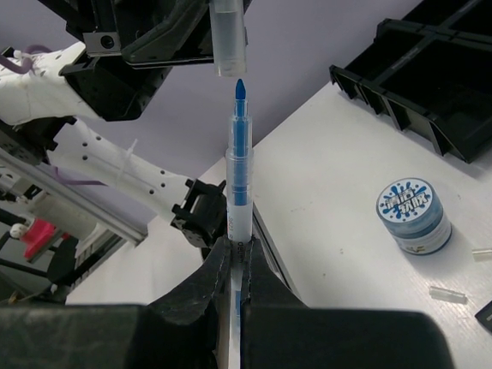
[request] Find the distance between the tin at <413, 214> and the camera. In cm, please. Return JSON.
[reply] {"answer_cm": 35.3}
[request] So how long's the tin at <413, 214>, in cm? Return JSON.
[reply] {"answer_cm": 9.3}
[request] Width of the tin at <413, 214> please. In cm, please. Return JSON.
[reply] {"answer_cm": 6.2}
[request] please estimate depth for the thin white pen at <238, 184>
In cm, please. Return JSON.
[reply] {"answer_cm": 12.3}
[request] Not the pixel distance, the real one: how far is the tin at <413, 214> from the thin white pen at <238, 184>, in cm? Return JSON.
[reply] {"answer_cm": 28.9}
